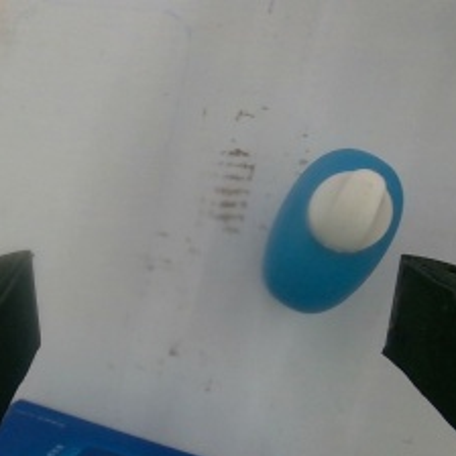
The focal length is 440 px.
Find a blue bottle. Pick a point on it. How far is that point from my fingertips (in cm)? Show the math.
Where the fingertips would meet: pixel (205, 274), depth ≈ 11.4 cm
Blue bottle: pixel (332, 231), depth ≈ 18.3 cm
Forward = object depth − fingertip depth = 18.3 − 11.4 = 6.9 cm
Right of the fingertips ≈ 5.9 cm
Down from the fingertips ≈ -1.3 cm
Straight-line distance = √(forward² + right² + down²) = √(6.9² + 5.9² + (-1.3)²) = 9.2 cm
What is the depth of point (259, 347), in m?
0.369
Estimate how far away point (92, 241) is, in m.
0.404
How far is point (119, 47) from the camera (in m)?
0.409
